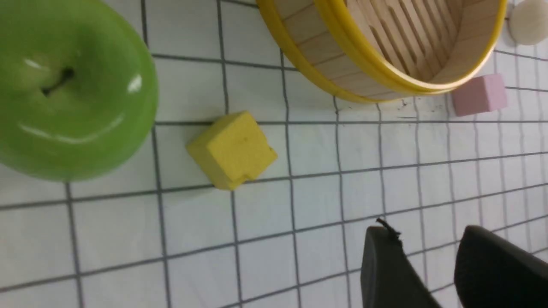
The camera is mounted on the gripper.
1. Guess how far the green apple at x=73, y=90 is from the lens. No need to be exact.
147 mm, roughly.
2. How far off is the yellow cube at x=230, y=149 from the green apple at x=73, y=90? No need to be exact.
Roughly 90 mm in a straight line.
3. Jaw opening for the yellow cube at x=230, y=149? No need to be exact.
Probably around 46 mm.
